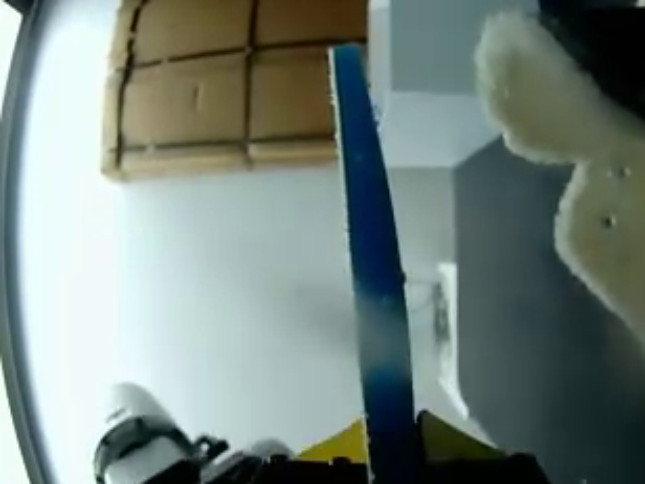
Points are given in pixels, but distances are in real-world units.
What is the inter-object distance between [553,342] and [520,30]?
32.7cm

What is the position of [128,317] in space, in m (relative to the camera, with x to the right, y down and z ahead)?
(-0.801, 0.294, 1.670)

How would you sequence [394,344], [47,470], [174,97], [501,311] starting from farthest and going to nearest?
[47,470] → [174,97] → [501,311] → [394,344]

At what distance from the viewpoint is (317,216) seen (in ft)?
5.185

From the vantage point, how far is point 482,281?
1.824 ft

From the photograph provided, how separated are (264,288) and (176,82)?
0.824 meters

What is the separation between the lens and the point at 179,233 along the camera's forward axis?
1.638 meters

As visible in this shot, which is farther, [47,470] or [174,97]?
[47,470]

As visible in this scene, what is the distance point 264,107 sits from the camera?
145.8 centimetres

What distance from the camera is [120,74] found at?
4.994 ft

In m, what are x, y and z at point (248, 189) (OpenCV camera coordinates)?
(-0.275, -0.191, 1.604)

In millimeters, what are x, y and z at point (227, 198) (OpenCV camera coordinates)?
(-356, -162, 1613)

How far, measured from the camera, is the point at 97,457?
30.4 centimetres

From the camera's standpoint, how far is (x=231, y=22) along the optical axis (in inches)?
58.05

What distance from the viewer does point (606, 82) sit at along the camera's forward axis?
6.6 cm

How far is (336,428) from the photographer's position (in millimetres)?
1595

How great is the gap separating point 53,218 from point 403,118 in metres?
1.831

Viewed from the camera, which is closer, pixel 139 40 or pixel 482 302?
pixel 482 302

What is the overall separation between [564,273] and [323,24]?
4.522 ft

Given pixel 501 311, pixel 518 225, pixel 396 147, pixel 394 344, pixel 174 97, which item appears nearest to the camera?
pixel 394 344

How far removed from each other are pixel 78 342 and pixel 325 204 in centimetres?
124.2

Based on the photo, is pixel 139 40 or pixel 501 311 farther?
pixel 139 40

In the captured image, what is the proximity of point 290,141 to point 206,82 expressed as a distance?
1.294 ft
